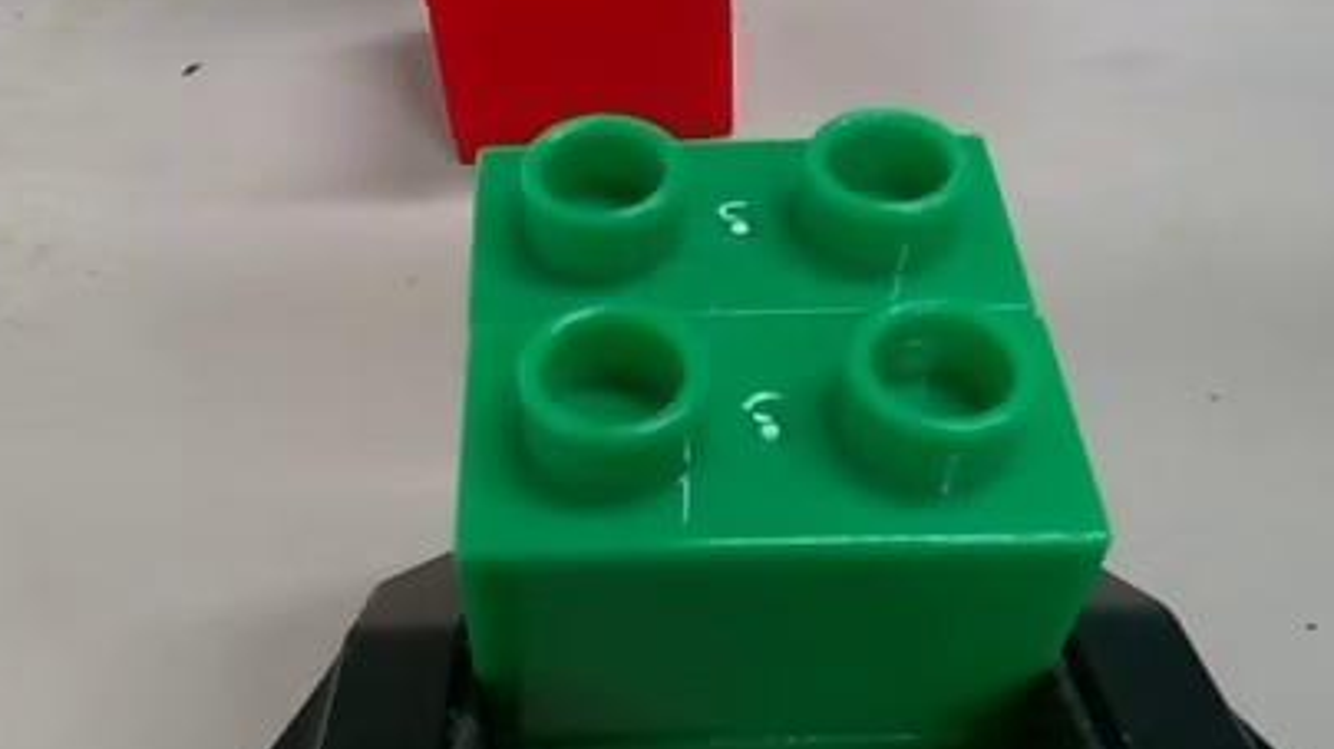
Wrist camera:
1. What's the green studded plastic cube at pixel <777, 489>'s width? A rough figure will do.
3 cm
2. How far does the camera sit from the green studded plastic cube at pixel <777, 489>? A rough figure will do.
7 cm
